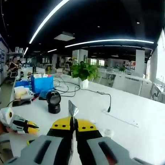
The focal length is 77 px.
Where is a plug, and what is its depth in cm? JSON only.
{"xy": [109, 109], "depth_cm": 46.1}
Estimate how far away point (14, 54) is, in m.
3.77
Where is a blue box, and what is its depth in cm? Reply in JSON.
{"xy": [42, 83], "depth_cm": 70.8}
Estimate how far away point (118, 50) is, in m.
4.47
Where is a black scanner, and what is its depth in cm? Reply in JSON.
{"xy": [54, 101], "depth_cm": 42.4}
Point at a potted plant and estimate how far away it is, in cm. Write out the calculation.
Pixel: (83, 71)
Edges: (77, 78), (93, 65)
Size in pixels = √((93 − 77)² + (78 − 65)²) = 21 px
Actual size ≈ 25.4 cm
Depth = focal length × actual size / size in pixels = 77 × 25.4 / 21 = 93.1 cm
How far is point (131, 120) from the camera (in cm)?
35.1
